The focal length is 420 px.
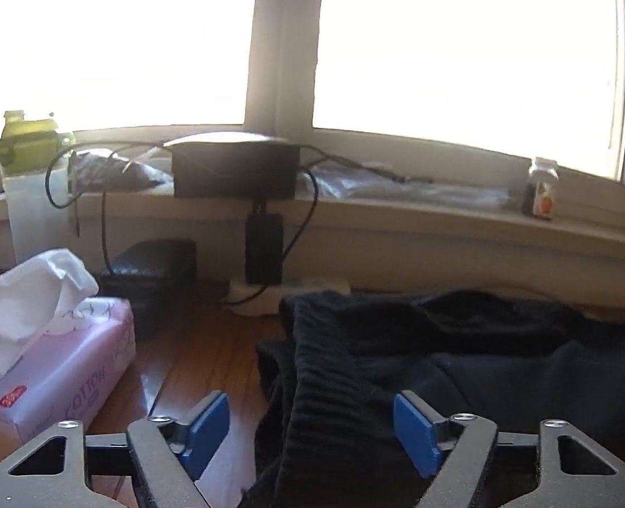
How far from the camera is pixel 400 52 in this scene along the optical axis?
1.790 feet

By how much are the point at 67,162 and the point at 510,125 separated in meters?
0.61

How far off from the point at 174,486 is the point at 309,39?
1.856 feet

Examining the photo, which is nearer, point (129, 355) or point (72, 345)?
point (72, 345)

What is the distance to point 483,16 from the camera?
528 millimetres

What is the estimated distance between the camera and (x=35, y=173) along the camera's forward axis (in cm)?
34.3

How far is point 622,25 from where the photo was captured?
0.52m

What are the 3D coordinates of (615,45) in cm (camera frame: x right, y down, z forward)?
(53.8, -39.6, 53.1)

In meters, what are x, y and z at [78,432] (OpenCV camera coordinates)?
(-0.055, 0.040, 0.079)

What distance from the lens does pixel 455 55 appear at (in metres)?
0.55

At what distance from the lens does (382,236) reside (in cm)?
46.9

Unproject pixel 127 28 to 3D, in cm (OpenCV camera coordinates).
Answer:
(-28.6, -36.2, 53.8)

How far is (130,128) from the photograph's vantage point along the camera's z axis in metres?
0.57

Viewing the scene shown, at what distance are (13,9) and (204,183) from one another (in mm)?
605

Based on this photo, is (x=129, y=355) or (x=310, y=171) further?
(x=310, y=171)

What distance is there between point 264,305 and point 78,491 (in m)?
0.36

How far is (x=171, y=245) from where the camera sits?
0.44 meters

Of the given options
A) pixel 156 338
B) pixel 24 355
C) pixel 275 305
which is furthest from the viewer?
pixel 275 305

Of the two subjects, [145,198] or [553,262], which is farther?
[553,262]

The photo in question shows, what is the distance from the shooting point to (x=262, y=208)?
42.5cm

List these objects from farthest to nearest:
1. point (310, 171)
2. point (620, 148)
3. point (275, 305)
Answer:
1. point (620, 148)
2. point (310, 171)
3. point (275, 305)

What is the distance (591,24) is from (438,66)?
330mm

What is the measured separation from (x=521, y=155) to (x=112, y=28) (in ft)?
2.18
